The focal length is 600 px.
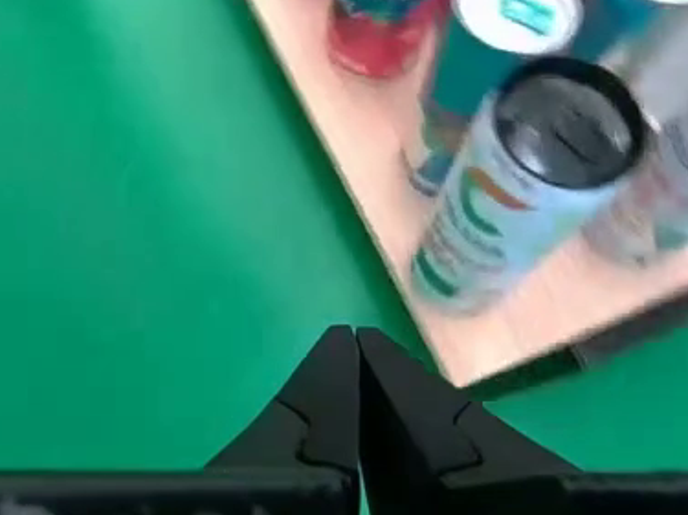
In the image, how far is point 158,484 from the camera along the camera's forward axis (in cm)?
3.4

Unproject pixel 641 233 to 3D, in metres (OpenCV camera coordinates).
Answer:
(0.161, -0.013, 0.338)

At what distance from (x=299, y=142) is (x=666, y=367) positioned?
289mm

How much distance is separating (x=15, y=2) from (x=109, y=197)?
0.204 m

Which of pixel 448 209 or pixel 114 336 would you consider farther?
pixel 114 336

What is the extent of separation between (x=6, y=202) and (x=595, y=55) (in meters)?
0.379

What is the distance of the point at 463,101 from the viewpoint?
29.5cm

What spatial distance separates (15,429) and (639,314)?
401 mm

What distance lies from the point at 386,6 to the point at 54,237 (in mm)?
263

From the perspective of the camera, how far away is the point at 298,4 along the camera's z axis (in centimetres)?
43.1

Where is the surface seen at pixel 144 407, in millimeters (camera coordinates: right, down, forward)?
(-123, 92, 357)

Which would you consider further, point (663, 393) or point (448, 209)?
point (663, 393)

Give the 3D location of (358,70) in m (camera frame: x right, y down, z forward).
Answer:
(0.009, -0.123, 0.392)

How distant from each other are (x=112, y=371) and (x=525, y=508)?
36.0 centimetres

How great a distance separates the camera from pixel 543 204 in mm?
222

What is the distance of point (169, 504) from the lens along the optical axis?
3.4 cm

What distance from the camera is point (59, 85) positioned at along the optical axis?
439mm

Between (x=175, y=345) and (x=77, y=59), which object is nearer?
(x=175, y=345)

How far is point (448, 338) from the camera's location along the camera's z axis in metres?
0.348

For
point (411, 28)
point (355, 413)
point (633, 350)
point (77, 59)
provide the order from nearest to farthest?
point (355, 413), point (411, 28), point (633, 350), point (77, 59)

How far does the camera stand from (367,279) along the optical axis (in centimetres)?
40.4

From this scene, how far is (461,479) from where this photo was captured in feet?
0.193

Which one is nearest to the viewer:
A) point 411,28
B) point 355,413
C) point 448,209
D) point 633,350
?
point 355,413
